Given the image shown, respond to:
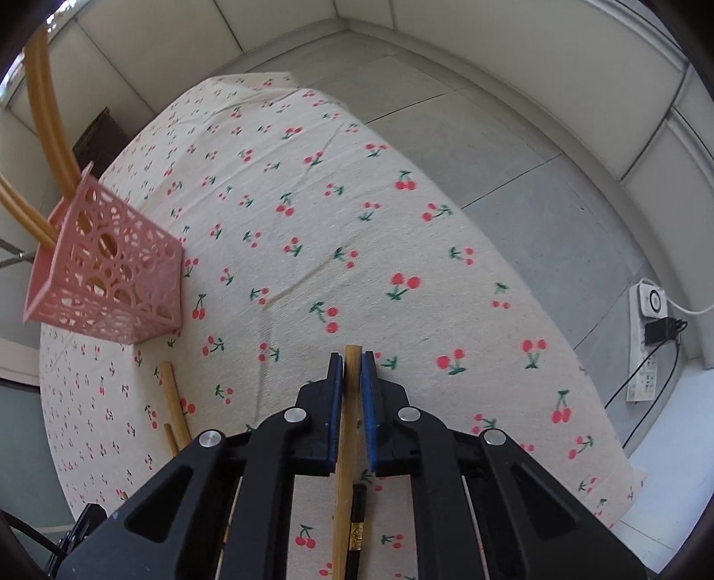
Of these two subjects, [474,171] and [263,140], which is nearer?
[263,140]

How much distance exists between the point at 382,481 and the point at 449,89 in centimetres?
77.3

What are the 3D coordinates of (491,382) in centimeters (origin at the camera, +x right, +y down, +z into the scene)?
(6.5, 4.1, 11.3)

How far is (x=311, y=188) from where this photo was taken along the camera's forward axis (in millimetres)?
165

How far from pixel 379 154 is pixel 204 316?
154 millimetres

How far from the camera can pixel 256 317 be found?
14.7 cm

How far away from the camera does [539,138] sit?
0.44m

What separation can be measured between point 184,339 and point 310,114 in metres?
0.20

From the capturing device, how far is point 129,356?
0.533 feet

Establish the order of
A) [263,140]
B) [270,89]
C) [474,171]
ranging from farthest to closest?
[474,171] > [270,89] > [263,140]

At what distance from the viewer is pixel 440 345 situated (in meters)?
0.12

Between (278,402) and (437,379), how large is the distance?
8.1 cm

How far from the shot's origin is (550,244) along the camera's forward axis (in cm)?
37.4

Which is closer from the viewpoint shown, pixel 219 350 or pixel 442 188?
pixel 219 350

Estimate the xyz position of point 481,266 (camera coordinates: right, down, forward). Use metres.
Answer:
(0.066, -0.015, 0.130)

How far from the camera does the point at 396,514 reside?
103 millimetres

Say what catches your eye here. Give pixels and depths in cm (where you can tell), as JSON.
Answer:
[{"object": "power strip", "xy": [642, 388]}, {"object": "black-and-gold chopstick", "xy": [356, 527], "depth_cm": 10.0}]

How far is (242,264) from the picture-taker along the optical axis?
0.523 feet
